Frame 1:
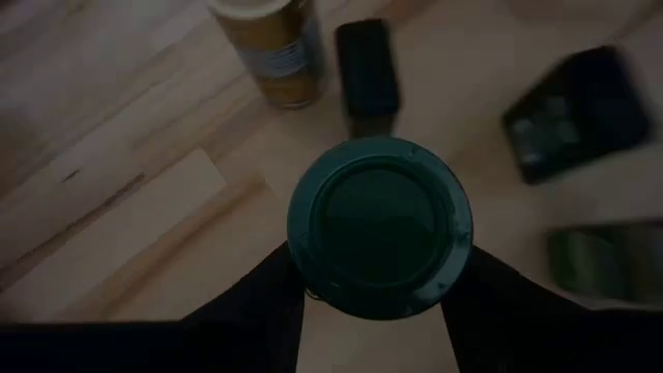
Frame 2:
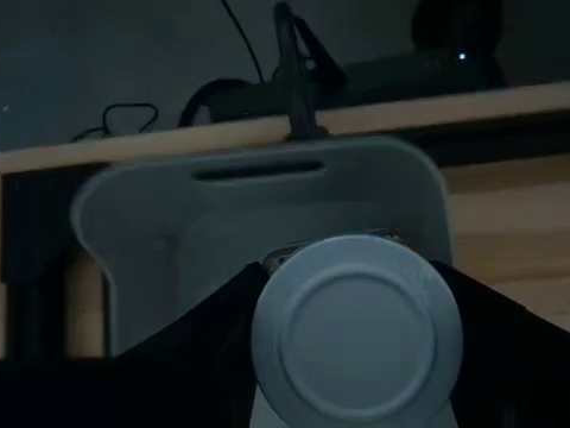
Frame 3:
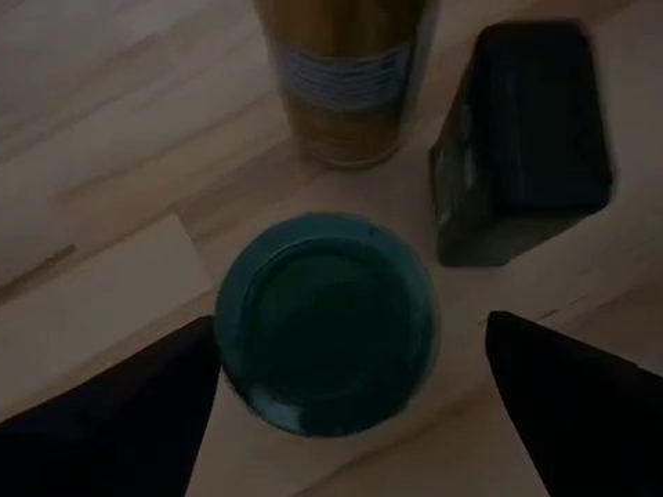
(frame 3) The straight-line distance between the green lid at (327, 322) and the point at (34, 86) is 0.24 m.
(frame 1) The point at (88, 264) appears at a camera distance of 0.27 m.
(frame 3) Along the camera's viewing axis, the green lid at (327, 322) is 0.09 m out.
